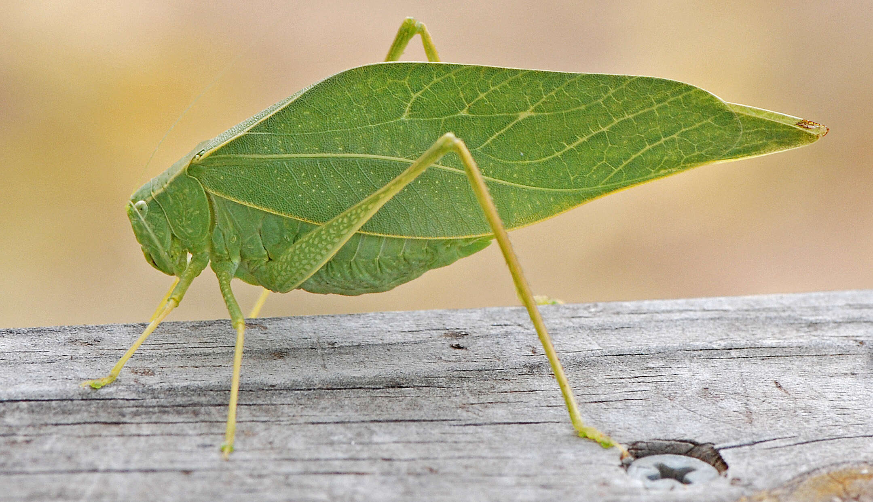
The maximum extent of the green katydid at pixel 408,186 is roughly 0.067 m.
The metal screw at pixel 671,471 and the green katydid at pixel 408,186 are 0.038 m apart.
